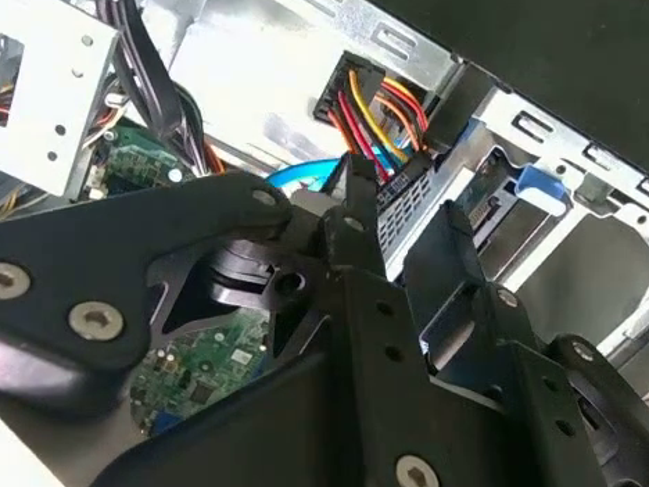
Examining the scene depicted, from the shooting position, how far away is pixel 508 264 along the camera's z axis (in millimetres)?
197

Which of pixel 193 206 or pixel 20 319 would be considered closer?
pixel 20 319

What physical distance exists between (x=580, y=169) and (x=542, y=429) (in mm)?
115

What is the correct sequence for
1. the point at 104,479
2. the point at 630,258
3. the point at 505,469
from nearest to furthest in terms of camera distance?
the point at 104,479 < the point at 505,469 < the point at 630,258

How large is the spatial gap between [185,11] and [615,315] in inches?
8.72

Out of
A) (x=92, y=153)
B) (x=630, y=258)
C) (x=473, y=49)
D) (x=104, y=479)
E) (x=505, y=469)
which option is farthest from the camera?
(x=92, y=153)

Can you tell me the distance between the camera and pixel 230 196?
104 mm

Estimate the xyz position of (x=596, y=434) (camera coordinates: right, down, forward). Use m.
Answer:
(0.052, 0.036, 0.101)

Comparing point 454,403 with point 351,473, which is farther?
point 454,403

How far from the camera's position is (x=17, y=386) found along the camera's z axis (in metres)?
0.065

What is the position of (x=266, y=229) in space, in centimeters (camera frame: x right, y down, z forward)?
(-1.0, -0.3, 10.3)

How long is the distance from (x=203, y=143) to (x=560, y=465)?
231 mm

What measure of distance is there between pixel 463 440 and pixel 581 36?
0.352 feet

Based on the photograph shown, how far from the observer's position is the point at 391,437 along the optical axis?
0.220ft

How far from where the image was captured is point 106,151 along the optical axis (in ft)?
1.088

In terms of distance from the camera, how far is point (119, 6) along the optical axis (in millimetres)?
179

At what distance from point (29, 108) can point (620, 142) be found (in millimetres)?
172

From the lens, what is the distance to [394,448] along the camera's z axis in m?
0.066

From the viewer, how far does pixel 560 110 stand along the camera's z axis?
0.474 ft

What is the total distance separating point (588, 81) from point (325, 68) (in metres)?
0.198

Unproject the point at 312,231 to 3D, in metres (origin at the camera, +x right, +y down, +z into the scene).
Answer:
(-0.002, -0.003, 0.114)

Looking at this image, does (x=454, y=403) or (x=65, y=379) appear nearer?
(x=65, y=379)

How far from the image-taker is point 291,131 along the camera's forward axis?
33.9cm
